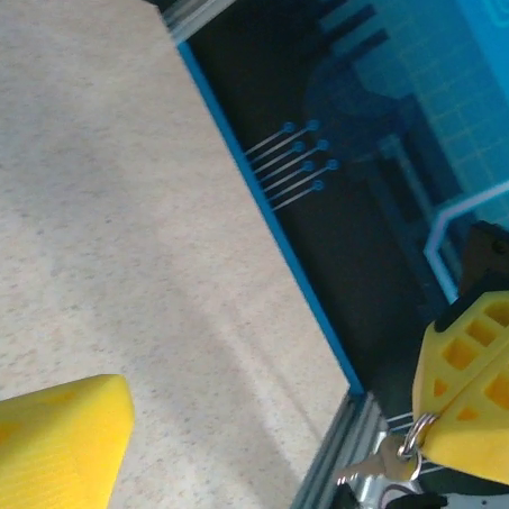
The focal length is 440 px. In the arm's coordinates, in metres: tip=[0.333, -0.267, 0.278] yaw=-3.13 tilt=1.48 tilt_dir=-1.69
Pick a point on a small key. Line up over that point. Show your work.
Small key: pixel (385, 463)
Where the gripper would land: left of the picture
Error right in the picture ≈ 0.061 m
Error up in the picture ≈ 0.015 m
Picture right, in the arm's axes = (cos(yaw), sin(yaw)) = (cos(-3.13), sin(-3.13)) = (-1.000, -0.012)
Picture up, in the arm's axes = (-sin(yaw), cos(yaw)) = (0.012, -1.000)
Move = error right * picture right + error up * picture up = 0.061 * (-1.000, -0.012) + 0.015 * (0.012, -1.000) = (-0.061, -0.016) m
New position = tip + move = (0.333, -0.267) + (-0.061, -0.016) = (0.272, -0.283) m
Length of the move = sqrt((-0.061)^2 + (-0.016)^2) = 0.063 m
Lined up before moving (within 0.02 m)? 0.063 >= 0.02, so no
